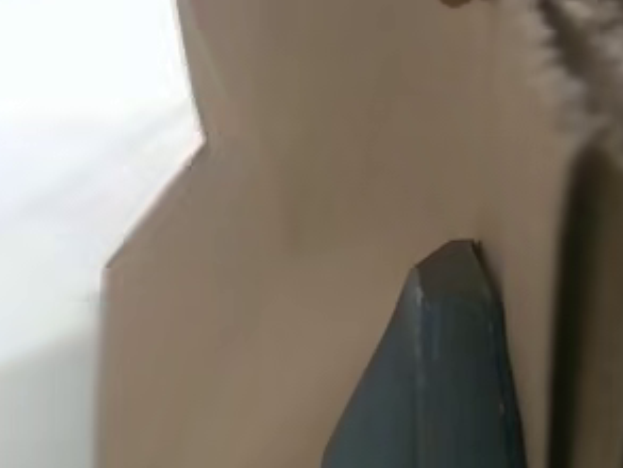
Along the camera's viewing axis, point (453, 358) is 6.8 cm out.
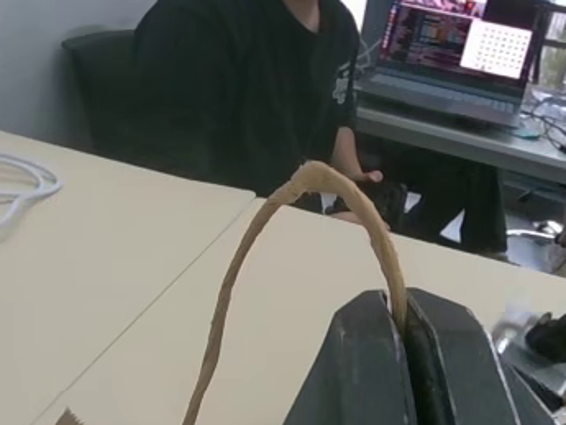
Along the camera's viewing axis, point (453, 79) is 135.3 cm out.
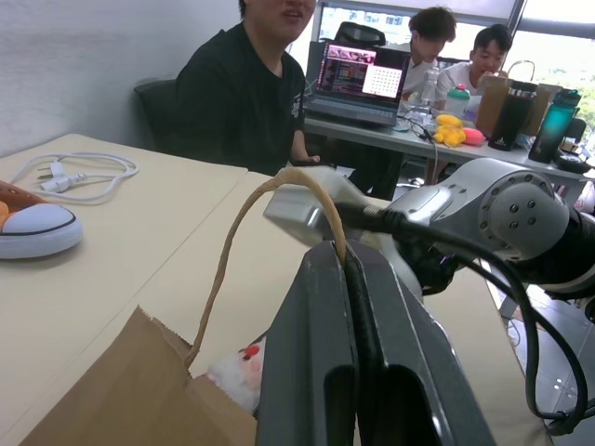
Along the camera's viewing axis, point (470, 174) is 26.3 cm out.
